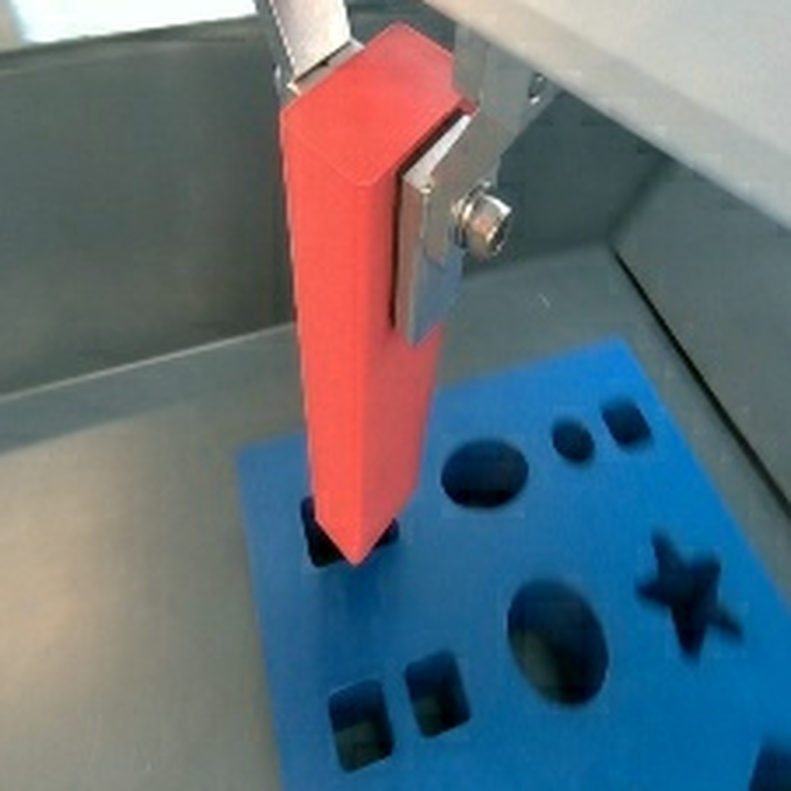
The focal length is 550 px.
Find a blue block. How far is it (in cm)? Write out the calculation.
Pixel: (565, 621)
Endpoints: (263, 638), (763, 576)
Apparent size = √((763 − 263)² + (638 − 576)²) = 504 px
Actual size ≈ 22.8 cm
Depth = focal length × actual size ÷ apparent size = 550 × 22.8 ÷ 504 = 24.9 cm
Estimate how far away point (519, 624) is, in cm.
27.0
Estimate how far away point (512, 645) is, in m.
0.273
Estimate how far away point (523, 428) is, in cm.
28.6
